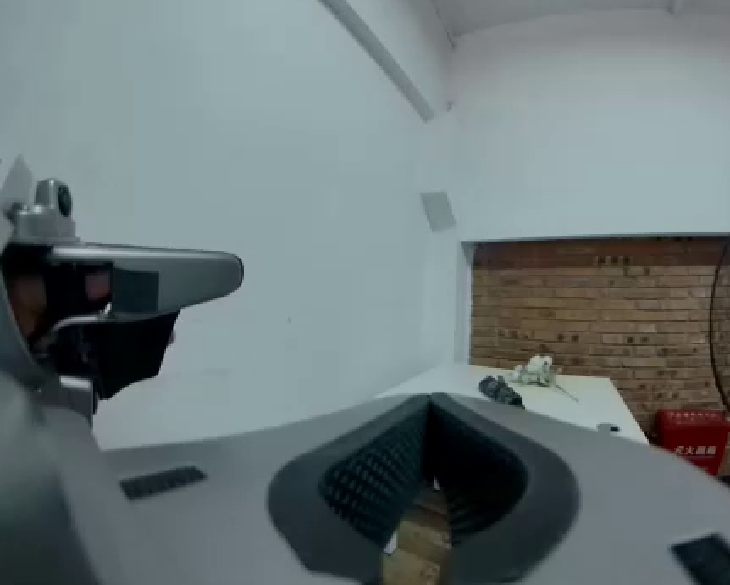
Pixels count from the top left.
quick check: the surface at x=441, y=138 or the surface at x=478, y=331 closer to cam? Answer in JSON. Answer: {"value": "surface at x=441, y=138"}
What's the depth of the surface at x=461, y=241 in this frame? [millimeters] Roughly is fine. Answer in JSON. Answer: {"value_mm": 1326}
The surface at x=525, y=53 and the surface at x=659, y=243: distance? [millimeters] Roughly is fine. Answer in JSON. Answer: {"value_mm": 1478}
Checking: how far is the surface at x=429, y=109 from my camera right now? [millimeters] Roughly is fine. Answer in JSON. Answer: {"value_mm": 1196}
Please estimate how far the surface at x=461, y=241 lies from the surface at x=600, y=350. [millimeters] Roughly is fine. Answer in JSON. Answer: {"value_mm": 961}
